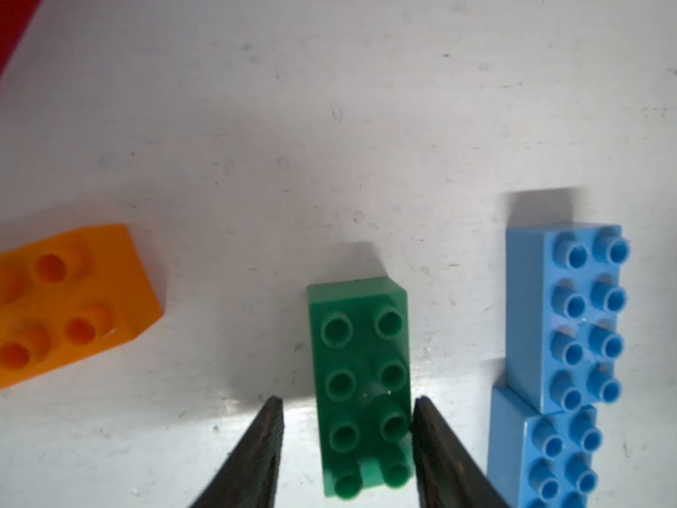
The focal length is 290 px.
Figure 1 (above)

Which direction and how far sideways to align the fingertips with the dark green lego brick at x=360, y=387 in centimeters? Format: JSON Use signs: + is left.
{"left_cm": -0.4}

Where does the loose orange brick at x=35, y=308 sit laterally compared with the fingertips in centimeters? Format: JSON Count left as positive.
{"left_cm": 8.1}

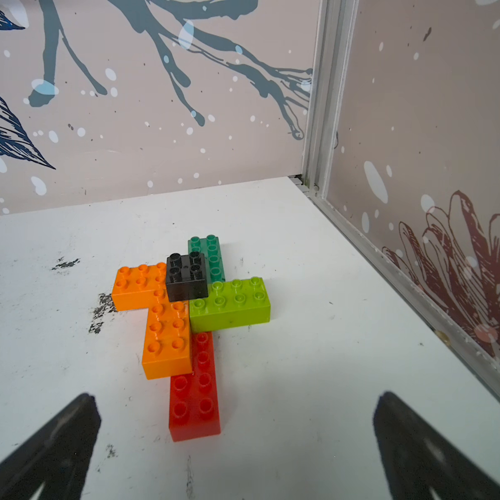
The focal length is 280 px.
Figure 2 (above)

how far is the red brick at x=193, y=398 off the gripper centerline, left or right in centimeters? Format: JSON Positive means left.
{"left_cm": 3.0}

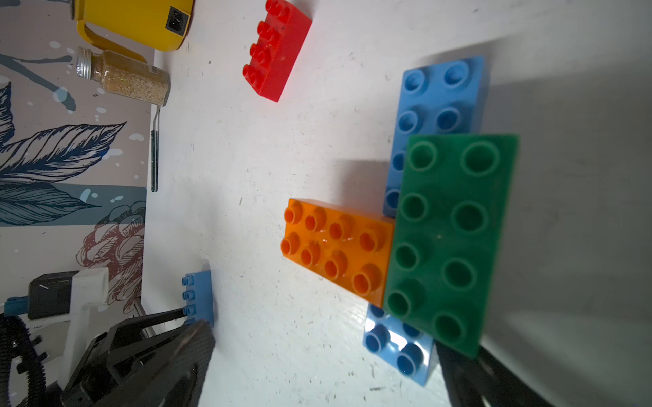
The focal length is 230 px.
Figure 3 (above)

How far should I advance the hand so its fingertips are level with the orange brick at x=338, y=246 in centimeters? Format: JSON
{"result_cm": 1.9}

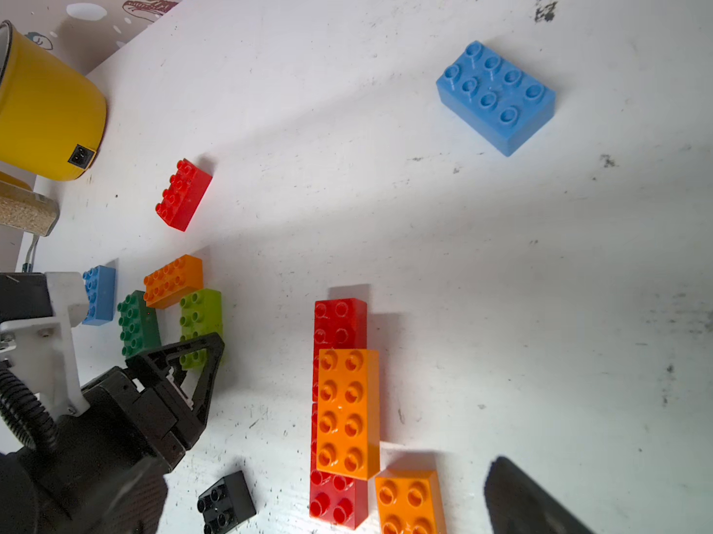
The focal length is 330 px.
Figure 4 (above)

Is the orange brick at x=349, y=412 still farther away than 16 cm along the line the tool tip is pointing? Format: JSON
{"result": false}

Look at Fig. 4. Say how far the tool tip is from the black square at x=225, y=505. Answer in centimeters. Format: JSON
{"result_cm": 18.8}

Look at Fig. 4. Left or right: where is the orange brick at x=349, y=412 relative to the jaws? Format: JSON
{"result": "right"}

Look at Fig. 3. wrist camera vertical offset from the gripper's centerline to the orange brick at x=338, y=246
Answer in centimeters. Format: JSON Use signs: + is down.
{"down_cm": -2.6}

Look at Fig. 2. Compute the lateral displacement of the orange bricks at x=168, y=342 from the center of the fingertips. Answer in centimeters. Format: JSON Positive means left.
{"left_cm": 4.9}

